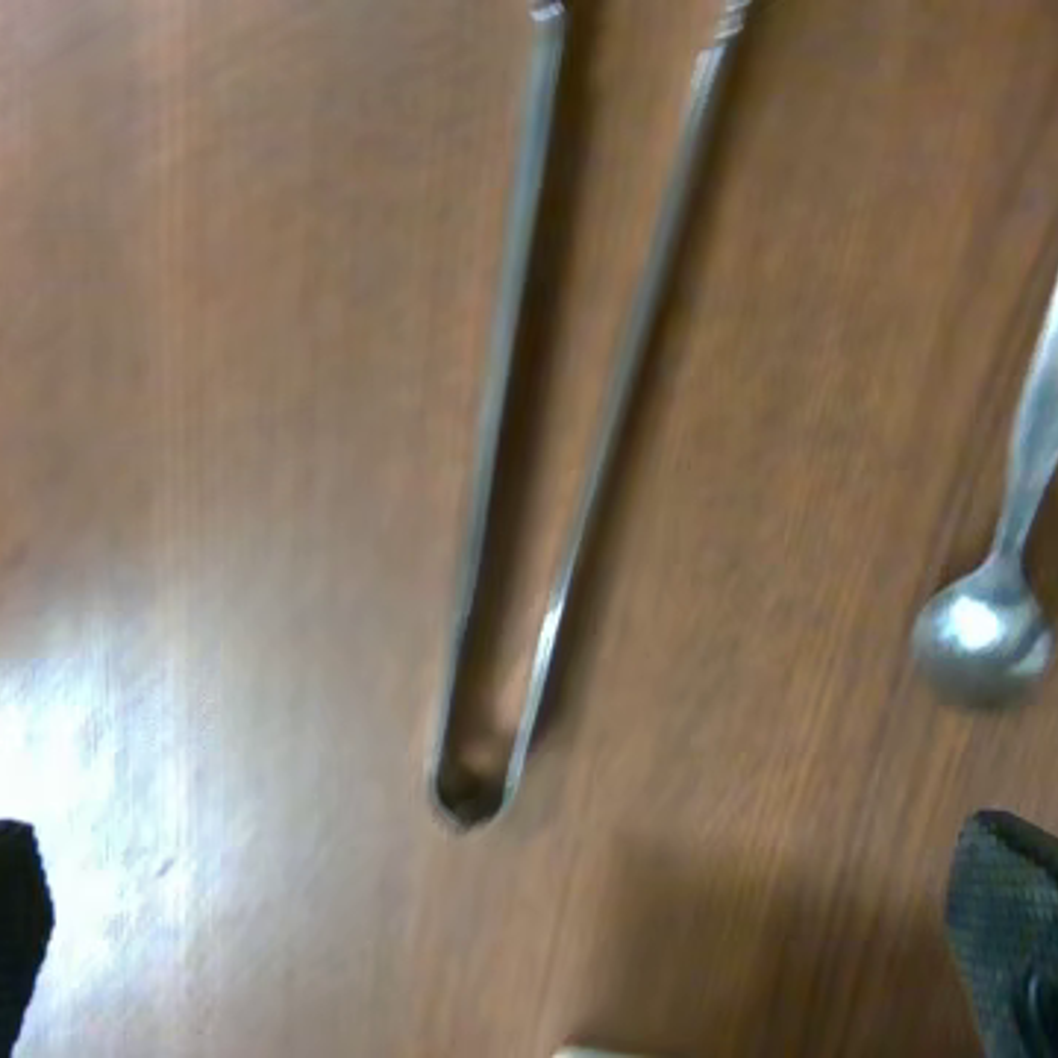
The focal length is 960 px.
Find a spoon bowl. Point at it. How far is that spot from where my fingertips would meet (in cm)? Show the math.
Where the fingertips would meet: pixel (495, 868), depth ≈ 9.5 cm
Spoon bowl: pixel (983, 630), depth ≈ 21.3 cm
Ahead = object depth - fingertip depth = 21.3 - 9.5 = 11.8 cm
Right of the fingertips ≈ 10.8 cm
Down from the fingertips ≈ -1.1 cm
Straight-line distance = √(ahead² + right² + down²) = √(11.8² + 10.8² + (-1.1)²) = 16.0 cm
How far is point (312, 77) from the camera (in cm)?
19.8
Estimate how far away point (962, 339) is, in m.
0.204
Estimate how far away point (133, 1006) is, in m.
0.279
